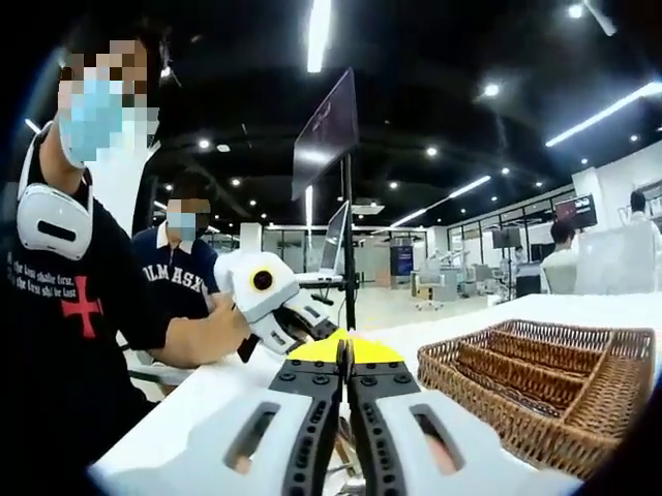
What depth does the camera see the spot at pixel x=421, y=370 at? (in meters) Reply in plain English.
Depth: 0.26m.

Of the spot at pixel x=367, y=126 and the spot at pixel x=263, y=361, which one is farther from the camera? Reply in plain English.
The spot at pixel x=367, y=126 sits farther back.

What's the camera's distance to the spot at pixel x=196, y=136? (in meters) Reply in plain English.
2.55m or so.

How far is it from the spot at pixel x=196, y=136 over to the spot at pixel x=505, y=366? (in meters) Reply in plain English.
Straight line: 3.87m.

